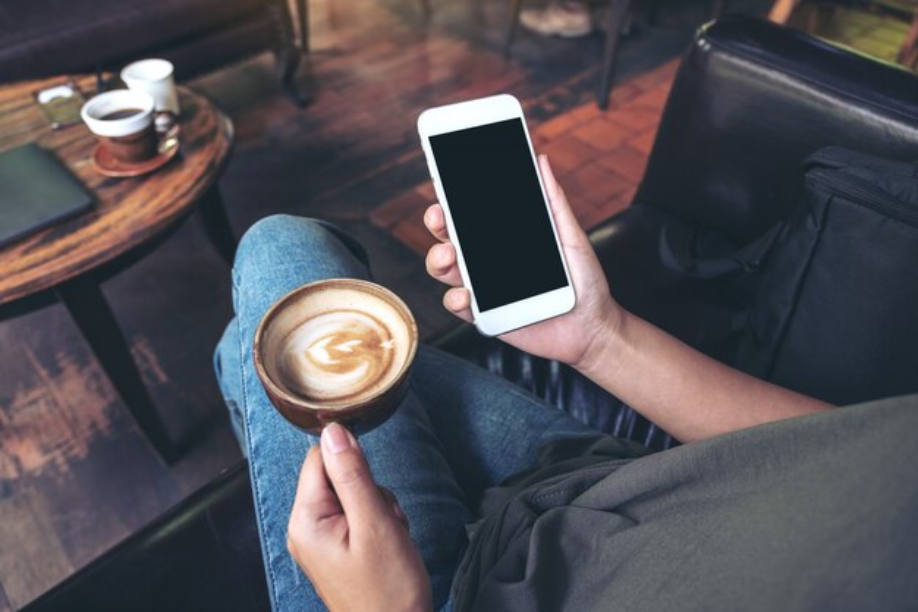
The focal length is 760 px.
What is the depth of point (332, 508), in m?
0.413
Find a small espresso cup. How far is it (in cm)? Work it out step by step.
Position in the image: (336, 354)
Endpoints: (258, 376), (417, 332)
Size in the image = sqrt((417 - 258)^2 + (376 - 332)^2) = 165 px
Actual size ≈ 9.8 cm
Depth = focal length * actual size / size in the image = 760 * 9.8 / 165 = 45.1 cm
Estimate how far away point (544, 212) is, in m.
0.571
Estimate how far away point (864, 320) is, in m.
0.568
